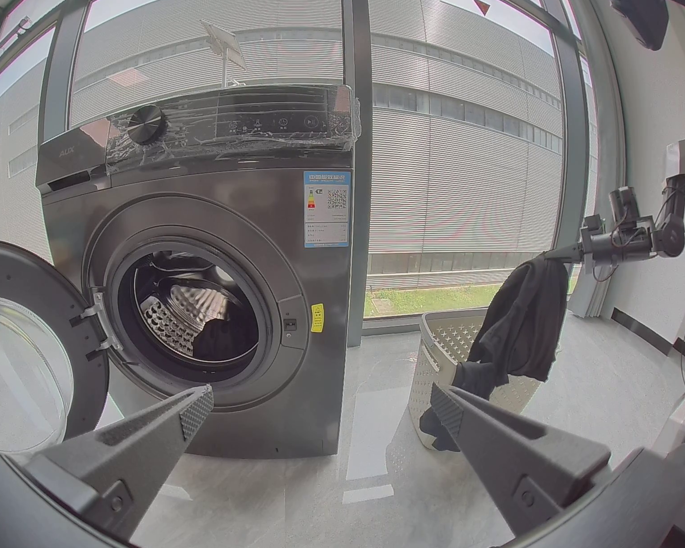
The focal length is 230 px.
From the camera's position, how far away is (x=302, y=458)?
551 mm

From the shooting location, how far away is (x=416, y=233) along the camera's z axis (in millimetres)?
1069

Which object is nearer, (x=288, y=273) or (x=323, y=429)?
(x=288, y=273)

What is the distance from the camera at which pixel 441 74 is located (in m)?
0.810

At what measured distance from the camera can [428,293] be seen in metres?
1.214

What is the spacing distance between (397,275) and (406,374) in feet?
1.524

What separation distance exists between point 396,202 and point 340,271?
744 millimetres

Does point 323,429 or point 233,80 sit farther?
point 233,80

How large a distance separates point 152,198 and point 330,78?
887mm

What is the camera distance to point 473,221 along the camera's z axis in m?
1.108

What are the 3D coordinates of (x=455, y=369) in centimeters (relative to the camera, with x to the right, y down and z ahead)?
(24.2, 20.0, 45.4)

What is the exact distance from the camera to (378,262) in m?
1.092

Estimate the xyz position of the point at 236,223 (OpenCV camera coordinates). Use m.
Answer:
(-0.154, -0.075, 0.312)

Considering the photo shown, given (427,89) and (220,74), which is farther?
(427,89)

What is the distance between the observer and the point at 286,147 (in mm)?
281

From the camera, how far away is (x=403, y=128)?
881 mm

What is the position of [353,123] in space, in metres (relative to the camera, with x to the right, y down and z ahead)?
(0.018, -0.208, 0.289)

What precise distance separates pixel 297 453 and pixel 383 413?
1.074 feet

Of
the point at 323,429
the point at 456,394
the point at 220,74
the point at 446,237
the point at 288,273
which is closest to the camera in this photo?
the point at 456,394

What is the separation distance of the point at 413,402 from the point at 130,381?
793mm

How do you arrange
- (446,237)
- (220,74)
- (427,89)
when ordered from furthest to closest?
(446,237) → (427,89) → (220,74)

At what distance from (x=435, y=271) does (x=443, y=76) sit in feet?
3.090

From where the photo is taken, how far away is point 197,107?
24.1 cm
